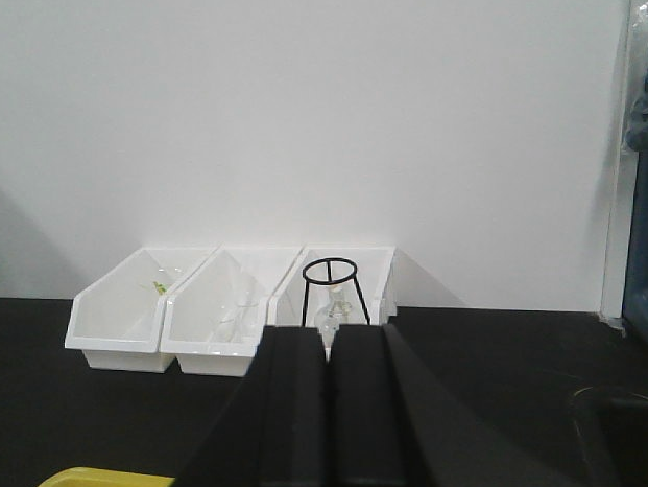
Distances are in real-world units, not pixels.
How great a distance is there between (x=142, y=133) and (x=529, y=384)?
0.708 m

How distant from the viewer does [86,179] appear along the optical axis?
3.064ft

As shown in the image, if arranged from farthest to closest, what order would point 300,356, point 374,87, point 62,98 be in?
1. point 62,98
2. point 374,87
3. point 300,356

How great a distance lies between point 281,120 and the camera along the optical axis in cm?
80.4

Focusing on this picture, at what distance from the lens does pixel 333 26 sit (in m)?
0.729

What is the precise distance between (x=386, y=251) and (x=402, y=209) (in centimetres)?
7.3

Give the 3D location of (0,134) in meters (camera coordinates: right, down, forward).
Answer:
(-0.590, -0.200, 0.939)

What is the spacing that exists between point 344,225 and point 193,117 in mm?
304

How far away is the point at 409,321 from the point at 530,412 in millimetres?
250

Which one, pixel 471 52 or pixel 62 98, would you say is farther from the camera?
pixel 62 98

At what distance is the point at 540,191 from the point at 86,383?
734 mm

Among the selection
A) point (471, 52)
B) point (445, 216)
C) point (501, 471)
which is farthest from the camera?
point (445, 216)

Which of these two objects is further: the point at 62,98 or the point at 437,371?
the point at 62,98

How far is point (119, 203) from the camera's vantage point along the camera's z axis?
3.081 feet

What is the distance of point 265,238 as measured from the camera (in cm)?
89.8

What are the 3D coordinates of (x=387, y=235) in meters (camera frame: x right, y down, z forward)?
(0.104, -0.013, 0.840)

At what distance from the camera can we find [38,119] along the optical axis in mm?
906

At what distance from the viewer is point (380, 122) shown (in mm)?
769

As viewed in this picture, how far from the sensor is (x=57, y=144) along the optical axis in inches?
36.13

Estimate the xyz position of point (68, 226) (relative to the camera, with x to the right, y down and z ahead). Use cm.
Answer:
(-48.7, -3.3, 98.6)

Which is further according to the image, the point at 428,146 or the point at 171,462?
the point at 428,146

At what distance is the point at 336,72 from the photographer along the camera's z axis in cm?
75.4

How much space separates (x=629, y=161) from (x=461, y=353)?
349 mm
